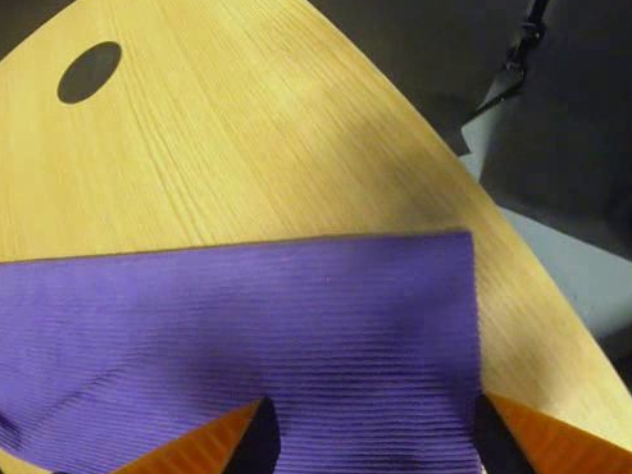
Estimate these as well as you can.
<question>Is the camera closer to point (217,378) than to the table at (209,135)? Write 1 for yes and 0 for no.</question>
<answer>1</answer>
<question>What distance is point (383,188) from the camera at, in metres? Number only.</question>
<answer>0.166</answer>
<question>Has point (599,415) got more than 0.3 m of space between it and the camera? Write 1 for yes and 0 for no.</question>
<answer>0</answer>
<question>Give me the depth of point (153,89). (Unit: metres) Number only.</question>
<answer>0.208</answer>
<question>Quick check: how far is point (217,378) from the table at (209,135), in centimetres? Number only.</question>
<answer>12.5</answer>
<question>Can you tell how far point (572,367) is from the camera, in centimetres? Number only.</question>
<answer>13.2</answer>
